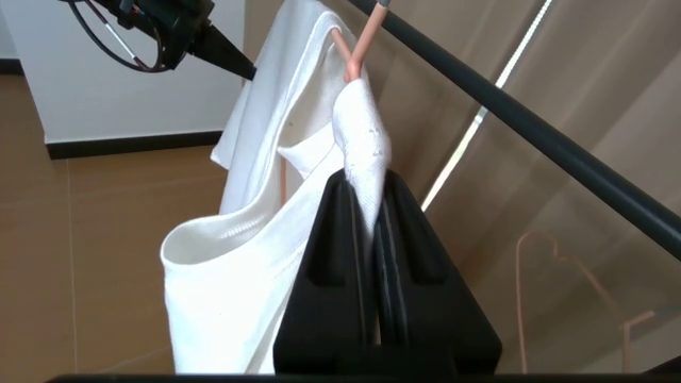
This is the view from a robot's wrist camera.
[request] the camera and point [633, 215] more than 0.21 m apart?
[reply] Yes
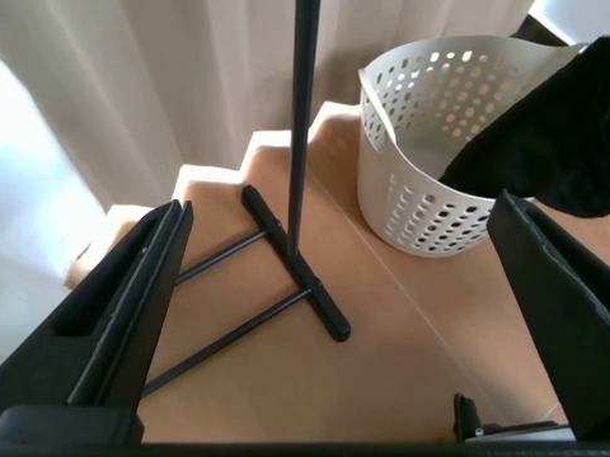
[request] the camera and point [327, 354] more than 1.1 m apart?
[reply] No
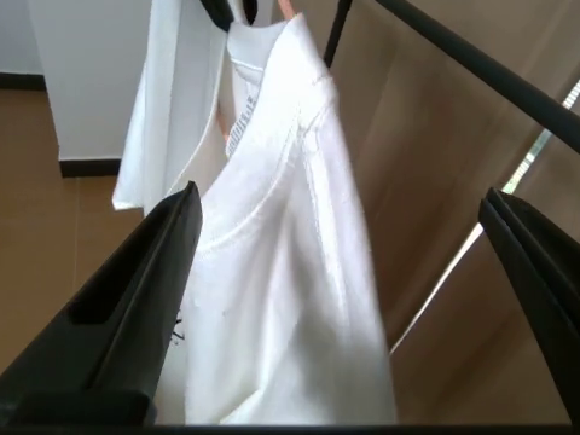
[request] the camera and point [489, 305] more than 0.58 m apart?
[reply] Yes
